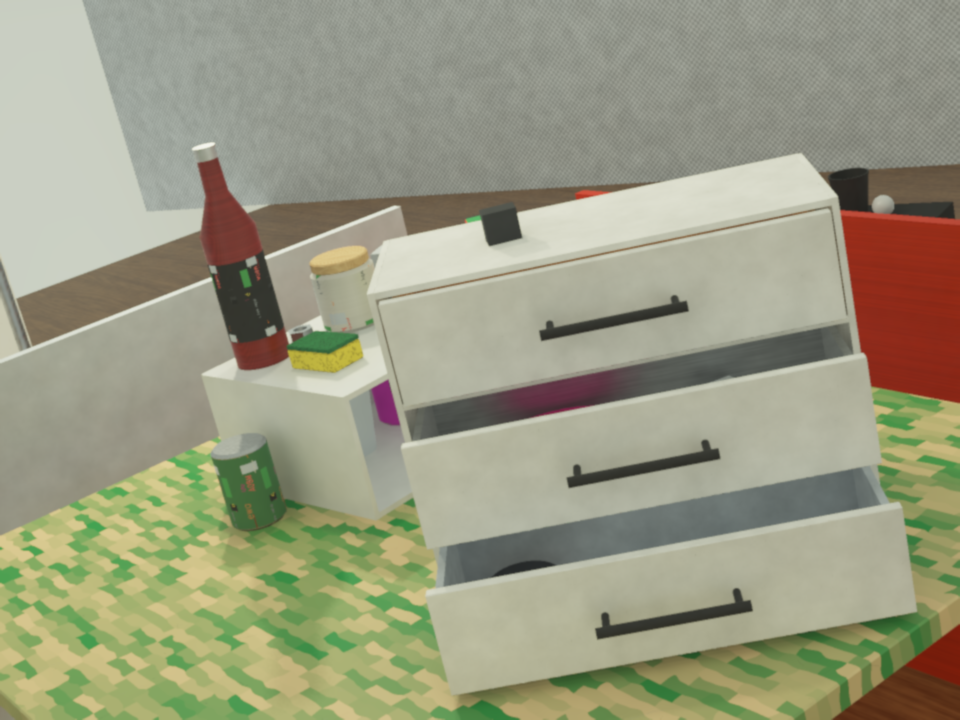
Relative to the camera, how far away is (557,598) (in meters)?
1.413

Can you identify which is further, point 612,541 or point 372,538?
point 372,538

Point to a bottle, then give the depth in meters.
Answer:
[239, 271], 1.973 meters

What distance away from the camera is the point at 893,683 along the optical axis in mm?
2418

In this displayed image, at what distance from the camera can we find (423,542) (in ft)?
5.915

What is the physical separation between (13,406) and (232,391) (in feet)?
1.698

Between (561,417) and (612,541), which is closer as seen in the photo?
(561,417)

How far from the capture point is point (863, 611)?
141.0 cm

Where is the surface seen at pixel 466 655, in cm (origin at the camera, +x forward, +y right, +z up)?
(143.7, -1.3, -28.2)

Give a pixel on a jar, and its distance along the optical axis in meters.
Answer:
[343,288], 2.053 meters

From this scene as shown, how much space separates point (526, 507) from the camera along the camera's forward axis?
146.5cm

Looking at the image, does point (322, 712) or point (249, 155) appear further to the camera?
point (249, 155)

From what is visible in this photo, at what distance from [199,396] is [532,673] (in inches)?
48.48

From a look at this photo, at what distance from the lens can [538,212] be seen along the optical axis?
1.650 m

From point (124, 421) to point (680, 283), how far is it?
1267 millimetres

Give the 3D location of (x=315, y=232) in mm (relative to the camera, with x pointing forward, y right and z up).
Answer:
(6299, -689, 534)

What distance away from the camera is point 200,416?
2537 millimetres

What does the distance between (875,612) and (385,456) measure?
0.831 metres

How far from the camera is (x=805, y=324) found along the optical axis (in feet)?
4.859
